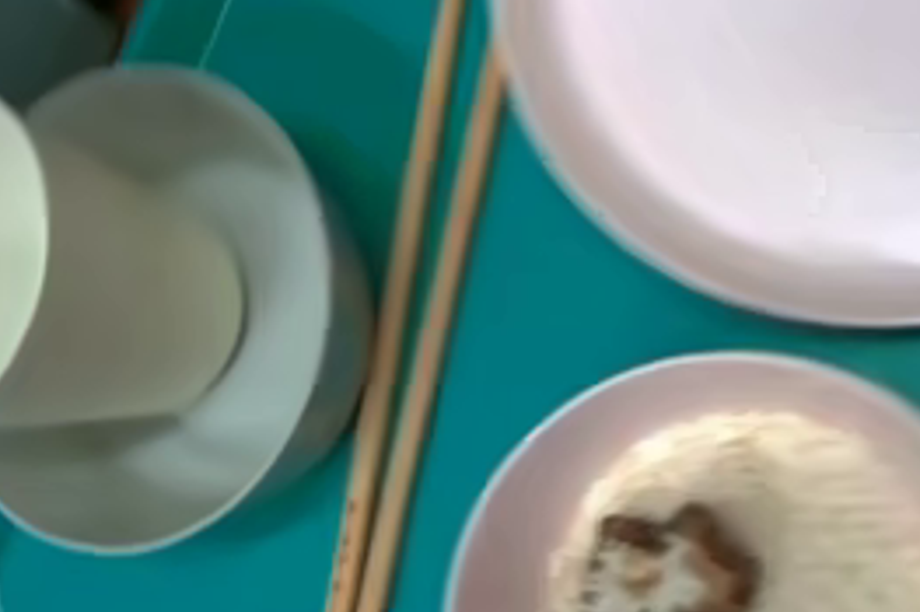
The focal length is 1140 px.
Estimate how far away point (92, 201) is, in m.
0.25
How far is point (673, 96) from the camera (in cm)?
27.5
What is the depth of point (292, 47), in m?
0.32
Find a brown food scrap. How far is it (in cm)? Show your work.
Location: (669, 575)
Opposite edges: (589, 554), (750, 601)
Apparent size = √((750 − 589)² + (601 − 554)²) = 168 px
Real size ≈ 3.7 cm
Depth = focal length × real size ÷ apparent size = 1140 × 3.7 ÷ 168 = 25.1 cm
